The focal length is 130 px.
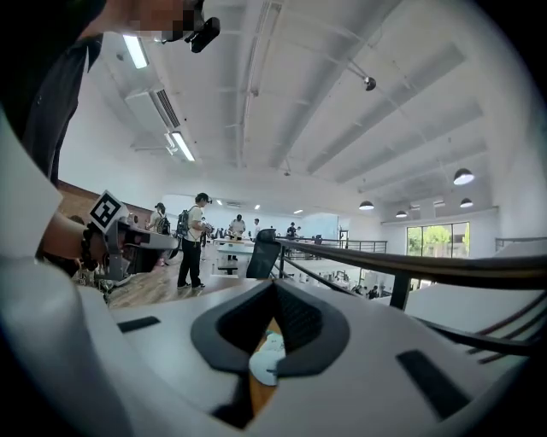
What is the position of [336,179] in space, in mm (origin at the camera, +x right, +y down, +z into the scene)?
(2629, -1513, 4924)

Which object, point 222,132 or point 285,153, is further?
point 285,153

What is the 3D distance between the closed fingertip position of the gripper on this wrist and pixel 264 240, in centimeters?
140.7

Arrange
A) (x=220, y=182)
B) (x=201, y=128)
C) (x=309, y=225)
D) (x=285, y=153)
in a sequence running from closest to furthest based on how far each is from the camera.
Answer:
(x=201, y=128) → (x=285, y=153) → (x=220, y=182) → (x=309, y=225)

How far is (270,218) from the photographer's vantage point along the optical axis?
519.8cm

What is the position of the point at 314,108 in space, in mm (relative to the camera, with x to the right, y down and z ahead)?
(812, -2089, 2002)

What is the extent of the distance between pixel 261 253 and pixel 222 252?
2.959ft

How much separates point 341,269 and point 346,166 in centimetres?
416.0

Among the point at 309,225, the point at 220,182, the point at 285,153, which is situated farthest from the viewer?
the point at 309,225

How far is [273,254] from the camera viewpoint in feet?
4.29

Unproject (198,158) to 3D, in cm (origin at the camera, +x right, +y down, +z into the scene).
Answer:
(-241.7, -187.4, 362.2)

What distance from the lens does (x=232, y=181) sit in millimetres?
4251

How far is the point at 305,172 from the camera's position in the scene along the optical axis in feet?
15.79

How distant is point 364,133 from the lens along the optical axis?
242.3 cm

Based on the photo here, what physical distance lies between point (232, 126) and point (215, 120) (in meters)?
0.41

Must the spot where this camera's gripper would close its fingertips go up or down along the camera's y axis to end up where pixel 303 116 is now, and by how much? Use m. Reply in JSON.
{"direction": "up", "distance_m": 2.239}

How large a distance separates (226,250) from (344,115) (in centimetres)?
370.1

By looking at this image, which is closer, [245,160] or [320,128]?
[320,128]

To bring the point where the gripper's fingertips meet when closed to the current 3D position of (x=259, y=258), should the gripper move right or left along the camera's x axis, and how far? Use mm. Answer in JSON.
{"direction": "left", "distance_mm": 155}

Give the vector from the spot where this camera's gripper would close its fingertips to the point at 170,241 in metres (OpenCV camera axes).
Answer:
(-0.195, -0.003, 0.105)

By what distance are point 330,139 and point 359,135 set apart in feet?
2.62

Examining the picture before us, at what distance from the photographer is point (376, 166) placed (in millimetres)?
3351

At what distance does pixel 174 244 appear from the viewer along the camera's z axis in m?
0.22

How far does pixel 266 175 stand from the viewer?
4512 mm

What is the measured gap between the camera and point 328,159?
3.71 m

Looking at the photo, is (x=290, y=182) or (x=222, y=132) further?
(x=290, y=182)

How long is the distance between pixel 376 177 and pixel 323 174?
6.889 feet
